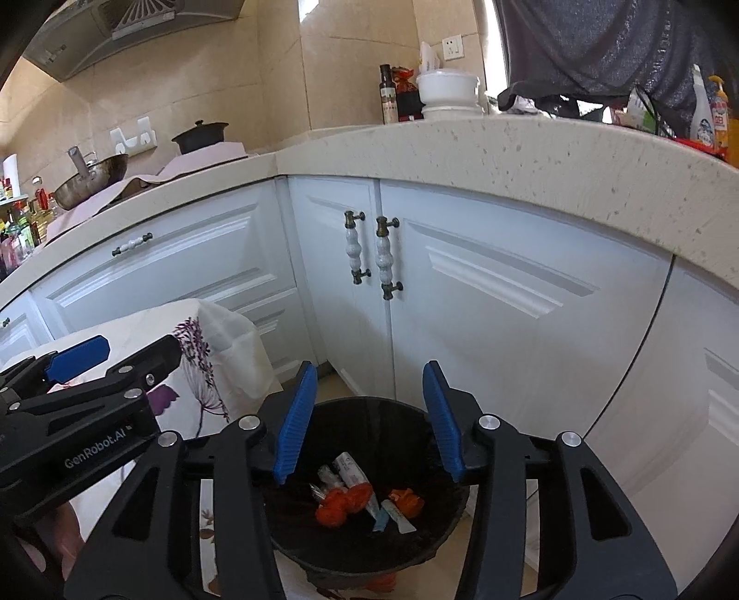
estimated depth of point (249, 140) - 101.4 centimeters.
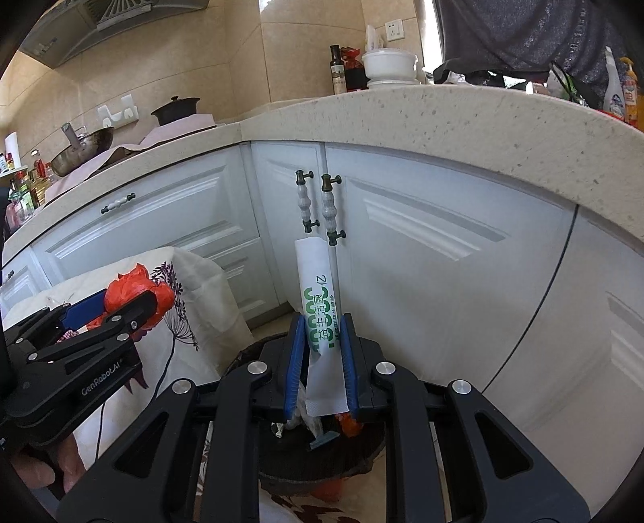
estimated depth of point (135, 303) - 12.7 centimeters.
